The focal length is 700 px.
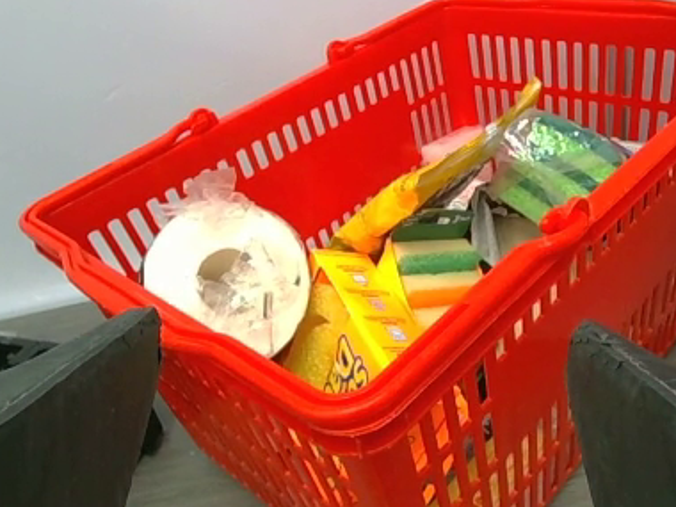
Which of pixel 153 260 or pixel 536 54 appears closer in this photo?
pixel 153 260

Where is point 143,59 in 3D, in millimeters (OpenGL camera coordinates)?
(-197, 197, -714)

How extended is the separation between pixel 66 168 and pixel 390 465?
616 mm

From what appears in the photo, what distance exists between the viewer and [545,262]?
28.6 cm

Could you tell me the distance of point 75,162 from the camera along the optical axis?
2.522 ft

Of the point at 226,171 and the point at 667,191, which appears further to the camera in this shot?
the point at 226,171

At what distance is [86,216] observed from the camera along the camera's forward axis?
1.517 feet

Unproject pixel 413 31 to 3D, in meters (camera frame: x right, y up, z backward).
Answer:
(0.069, 0.202, -0.627)

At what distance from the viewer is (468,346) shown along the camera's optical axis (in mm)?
264

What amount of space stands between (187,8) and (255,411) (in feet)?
1.59

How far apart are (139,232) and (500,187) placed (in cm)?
24.9

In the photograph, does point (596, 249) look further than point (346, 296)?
No

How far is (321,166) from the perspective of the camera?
0.59m

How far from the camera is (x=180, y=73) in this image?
724 millimetres

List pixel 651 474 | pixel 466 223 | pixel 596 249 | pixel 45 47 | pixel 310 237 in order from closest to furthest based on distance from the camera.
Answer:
pixel 651 474, pixel 596 249, pixel 466 223, pixel 310 237, pixel 45 47

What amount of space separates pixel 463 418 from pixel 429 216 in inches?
6.79

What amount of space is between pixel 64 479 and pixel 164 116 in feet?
2.22

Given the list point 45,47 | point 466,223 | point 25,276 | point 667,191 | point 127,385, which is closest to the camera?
point 127,385

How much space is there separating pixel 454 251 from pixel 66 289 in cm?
56.6

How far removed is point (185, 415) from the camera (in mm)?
475

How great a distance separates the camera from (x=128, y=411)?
0.14 meters

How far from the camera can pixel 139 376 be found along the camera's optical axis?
14.1 cm

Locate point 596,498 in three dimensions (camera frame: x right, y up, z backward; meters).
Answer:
(0.048, -0.046, -0.127)
